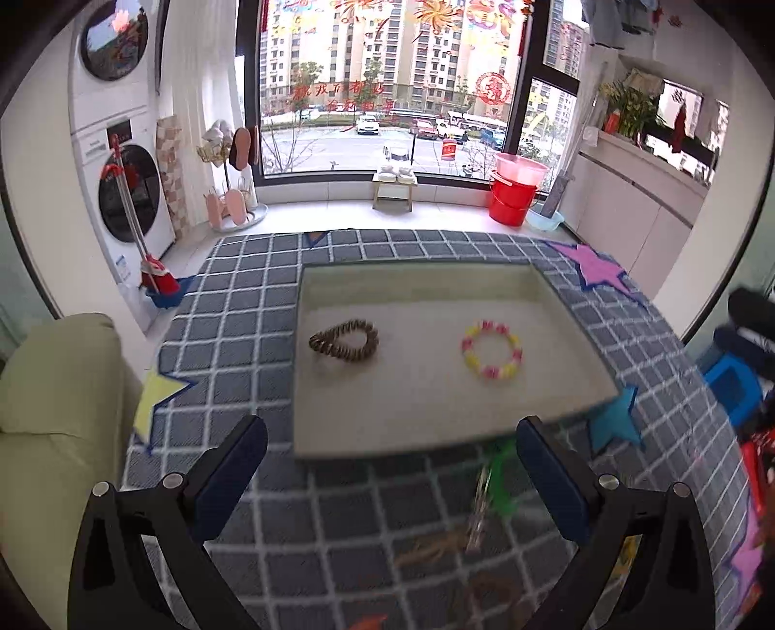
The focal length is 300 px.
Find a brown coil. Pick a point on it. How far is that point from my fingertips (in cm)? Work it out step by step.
Where the fingertips would meet: pixel (390, 409), depth: about 13.1 cm
Brown coil: pixel (324, 342), depth: about 25.4 cm
Ahead = object depth - fingertip depth = 25.4 - 13.1 = 12.3 cm
Right of the fingertips: about -5.7 cm
Down from the fingertips: about -2.6 cm
Distance = sqrt(ahead^2 + right^2 + down^2) = sqrt(12.3^2 + (-5.7)^2 + (-2.6)^2) = 13.8 cm
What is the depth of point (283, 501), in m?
0.175
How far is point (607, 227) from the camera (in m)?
1.465
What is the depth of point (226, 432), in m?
0.205
